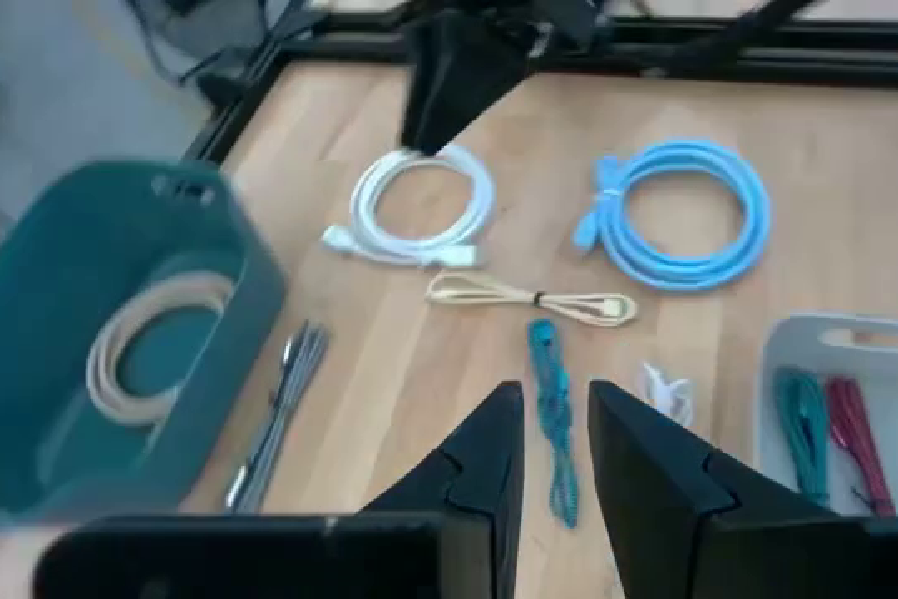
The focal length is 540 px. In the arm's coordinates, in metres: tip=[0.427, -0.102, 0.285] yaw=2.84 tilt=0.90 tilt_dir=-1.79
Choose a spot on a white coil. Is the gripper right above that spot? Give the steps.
White coil: pixel (414, 210)
Going straight down, the gripper lands at: (565, 559)
Offset right in the picture ≈ -0.126 m
Offset up in the picture ≈ 0.306 m
Picture right, in the arm's axes = (cos(yaw), sin(yaw)) = (cos(2.84), sin(2.84)) = (-0.955, 0.297)
Picture up, in the arm's axes = (-sin(yaw), cos(yaw)) = (-0.297, -0.955)
Move = offset right × picture right + offset up × picture up = -0.126 × (-0.955, 0.297) + 0.306 × (-0.297, -0.955) = (0.029, -0.330) m
New position = tip + move = (0.427, -0.102) + (0.029, -0.330) = (0.456, -0.432) m
Distance to move = √(0.029² + (-0.330)²) = 0.331 m
Lined up (within 0.02 m)? 0.331 ≥ 0.02, so no
